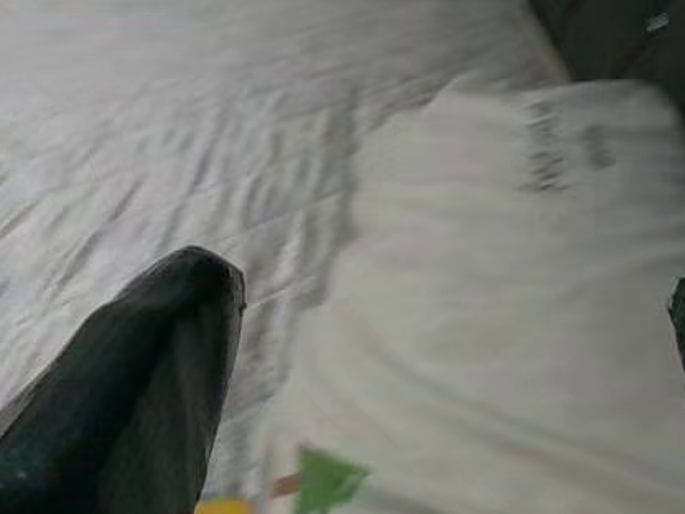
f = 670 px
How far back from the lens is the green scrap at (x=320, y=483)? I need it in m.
0.332 m
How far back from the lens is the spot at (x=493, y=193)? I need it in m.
0.463 m
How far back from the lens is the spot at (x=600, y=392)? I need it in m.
0.317 m
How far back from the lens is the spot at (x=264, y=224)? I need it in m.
0.727 m
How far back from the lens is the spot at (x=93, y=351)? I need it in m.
0.071 m
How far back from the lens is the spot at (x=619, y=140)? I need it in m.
0.514 m
